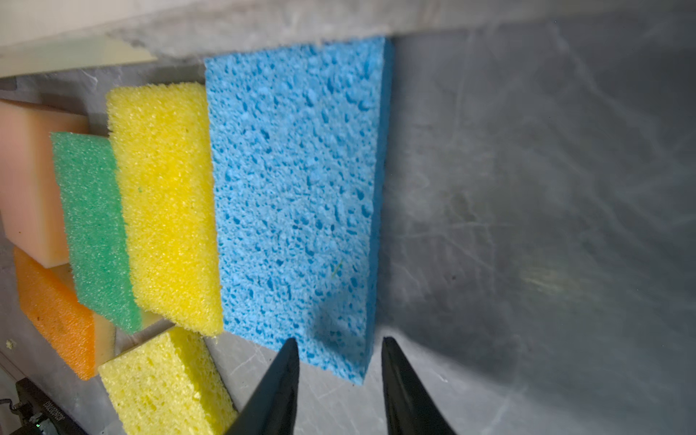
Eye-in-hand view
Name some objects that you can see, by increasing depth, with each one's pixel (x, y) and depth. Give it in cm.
1. blue sponge: [298, 133], 9.1 cm
2. yellow sponge: [160, 138], 11.6 cm
3. green sponge: [85, 165], 14.6 cm
4. yellow sponge: [170, 383], 15.7 cm
5. orange sponge: [84, 339], 19.3 cm

